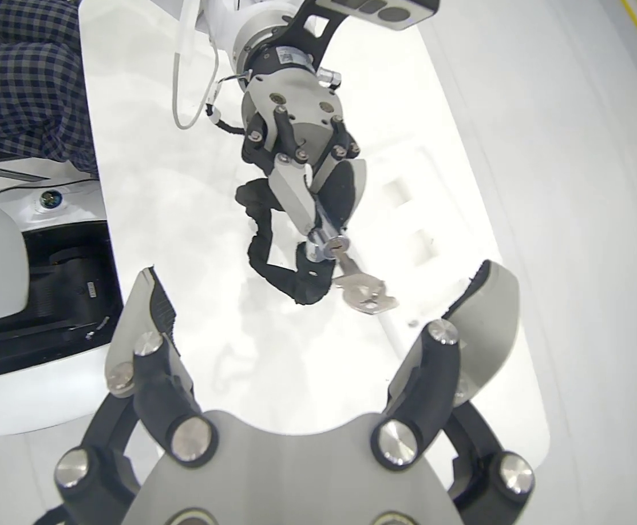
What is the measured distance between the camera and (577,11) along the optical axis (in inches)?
55.54

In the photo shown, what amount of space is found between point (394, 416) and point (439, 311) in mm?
394

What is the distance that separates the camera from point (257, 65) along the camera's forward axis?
8.12 inches

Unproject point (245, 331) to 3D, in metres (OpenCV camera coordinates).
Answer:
(-0.109, 0.101, 0.398)

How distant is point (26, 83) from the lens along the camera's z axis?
384 millimetres

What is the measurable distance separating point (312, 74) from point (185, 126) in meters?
0.287

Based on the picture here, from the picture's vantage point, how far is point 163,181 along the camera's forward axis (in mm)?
390

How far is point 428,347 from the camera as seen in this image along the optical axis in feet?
0.259

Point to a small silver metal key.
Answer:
(365, 294)

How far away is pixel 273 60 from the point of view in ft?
0.653

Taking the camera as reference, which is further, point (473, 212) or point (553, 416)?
point (553, 416)

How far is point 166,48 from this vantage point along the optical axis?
40.4 cm

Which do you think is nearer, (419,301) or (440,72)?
(419,301)

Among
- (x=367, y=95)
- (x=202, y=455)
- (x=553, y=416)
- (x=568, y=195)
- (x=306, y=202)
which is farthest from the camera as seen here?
(x=568, y=195)

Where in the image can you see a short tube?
(325,244)

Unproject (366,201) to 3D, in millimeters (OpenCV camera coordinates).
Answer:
(71, -95, 417)

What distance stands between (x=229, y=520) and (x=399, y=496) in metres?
0.033

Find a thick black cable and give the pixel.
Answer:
(278, 278)

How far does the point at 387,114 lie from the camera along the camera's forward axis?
1.507 feet

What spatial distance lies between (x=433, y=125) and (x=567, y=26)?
1.888 m
